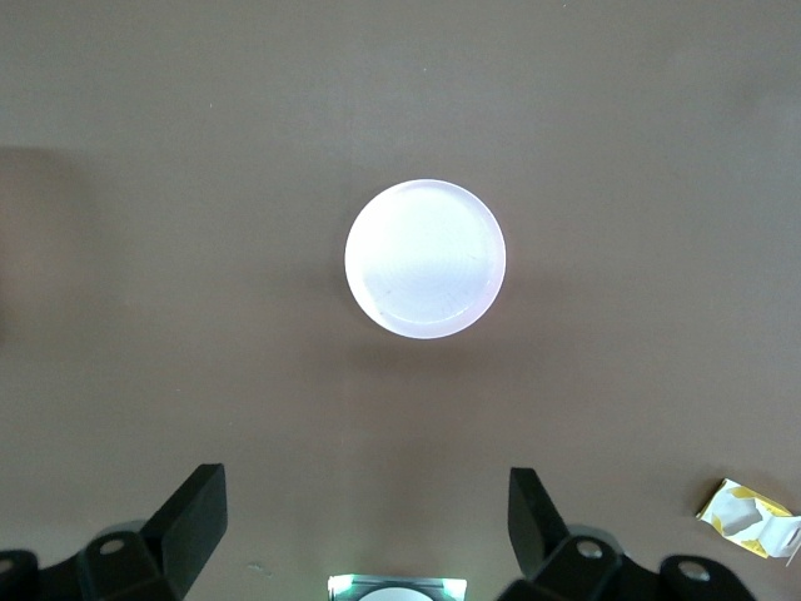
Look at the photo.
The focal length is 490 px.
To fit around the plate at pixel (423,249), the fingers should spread 18 cm.
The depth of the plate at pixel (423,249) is 56 cm.
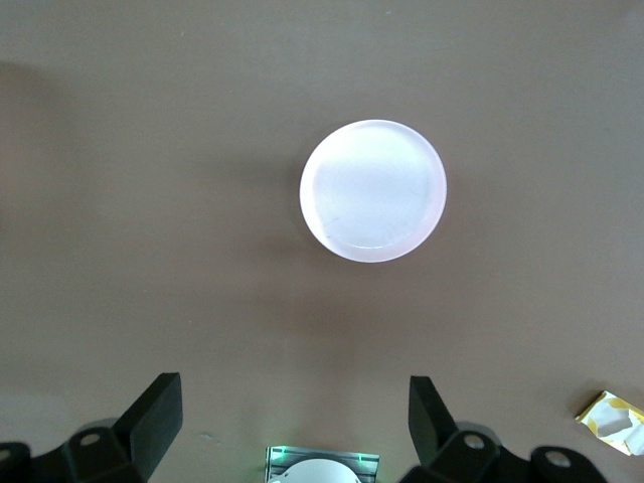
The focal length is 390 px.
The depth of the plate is 50 cm.
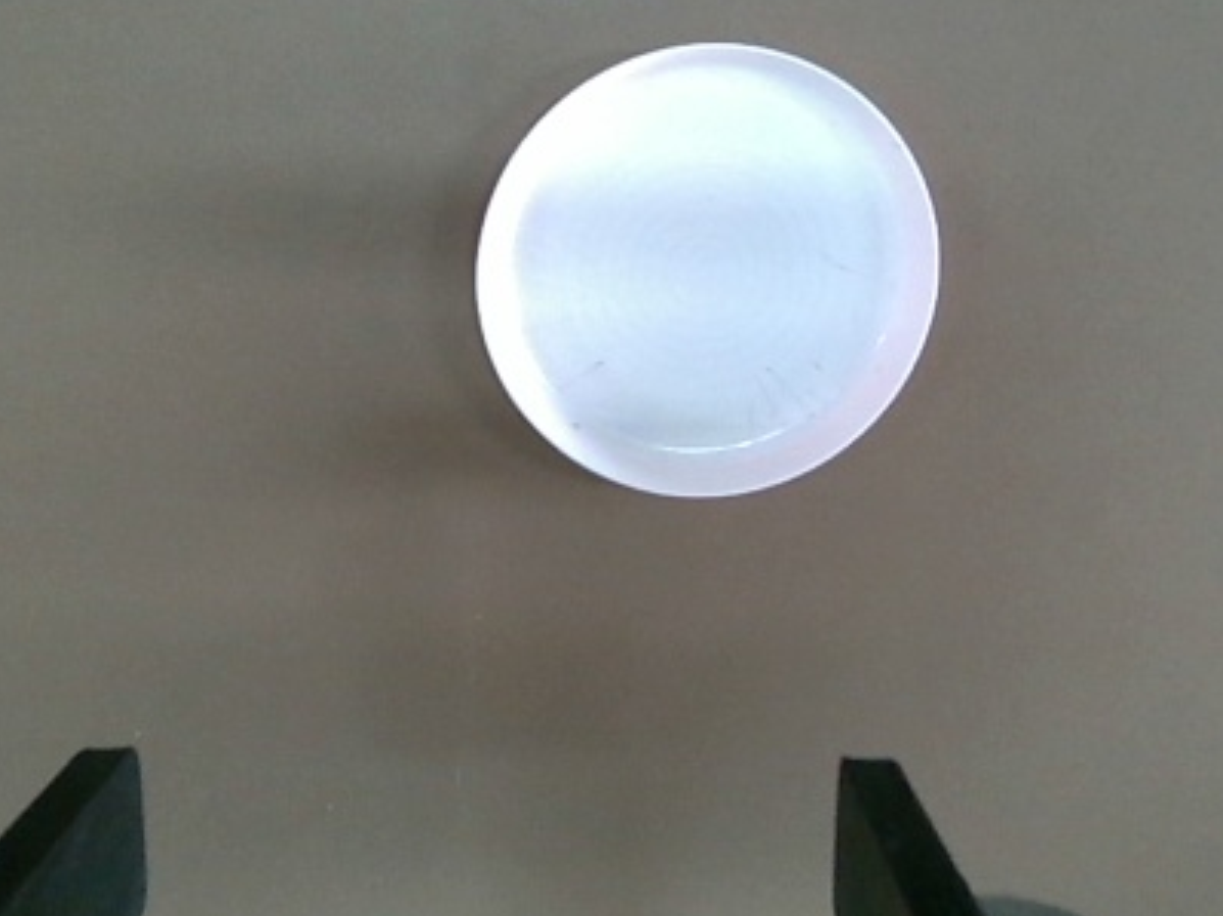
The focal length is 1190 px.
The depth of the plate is 47 cm.
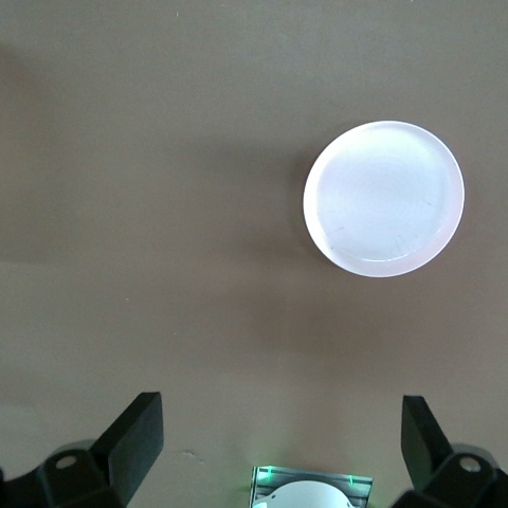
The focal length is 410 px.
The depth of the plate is 48 cm.
